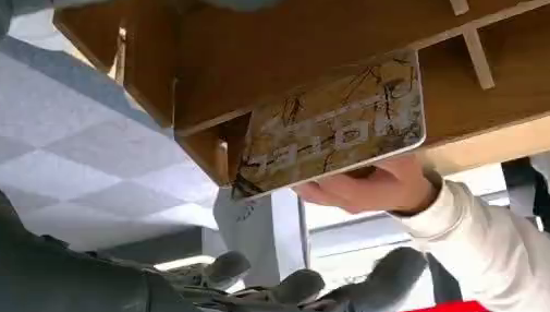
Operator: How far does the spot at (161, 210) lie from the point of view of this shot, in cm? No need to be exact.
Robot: Roughly 318 cm
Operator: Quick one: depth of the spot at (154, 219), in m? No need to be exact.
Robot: Roughly 3.39 m
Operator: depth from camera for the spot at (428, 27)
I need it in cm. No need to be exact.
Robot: Roughly 13 cm
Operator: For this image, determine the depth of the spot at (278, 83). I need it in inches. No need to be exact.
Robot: Roughly 6 in
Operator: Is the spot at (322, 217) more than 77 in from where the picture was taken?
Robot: Yes
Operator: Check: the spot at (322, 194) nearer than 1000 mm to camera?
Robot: Yes
